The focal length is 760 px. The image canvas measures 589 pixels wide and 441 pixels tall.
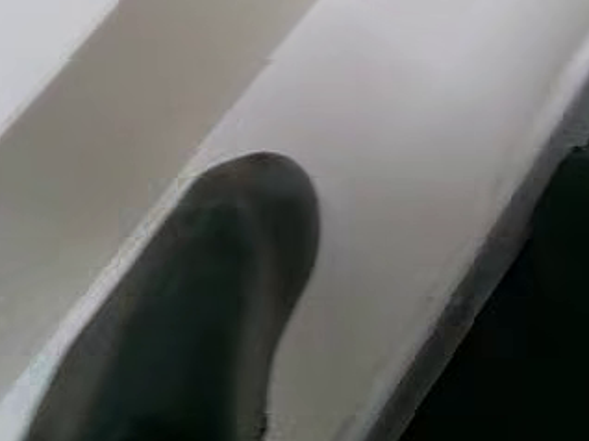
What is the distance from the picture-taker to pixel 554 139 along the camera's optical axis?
0.332ft

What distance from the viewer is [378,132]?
0.423 ft

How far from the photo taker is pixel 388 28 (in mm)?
137

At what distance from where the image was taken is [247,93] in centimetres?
14.1

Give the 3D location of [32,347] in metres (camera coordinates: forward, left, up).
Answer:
(0.123, 0.040, -0.019)

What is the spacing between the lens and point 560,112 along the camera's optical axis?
10.3cm

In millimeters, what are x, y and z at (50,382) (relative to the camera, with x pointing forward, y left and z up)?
(67, 20, -14)

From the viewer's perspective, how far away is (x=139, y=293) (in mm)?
67

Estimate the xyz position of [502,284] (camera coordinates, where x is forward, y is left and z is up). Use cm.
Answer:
(9.9, -2.8, -0.8)

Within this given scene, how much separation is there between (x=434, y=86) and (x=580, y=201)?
4.5 centimetres

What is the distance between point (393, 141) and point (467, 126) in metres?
0.01

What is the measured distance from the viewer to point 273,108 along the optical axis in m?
0.14

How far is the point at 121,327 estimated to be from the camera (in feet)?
0.21

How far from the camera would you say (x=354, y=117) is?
132mm

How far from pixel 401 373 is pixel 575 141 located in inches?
1.68
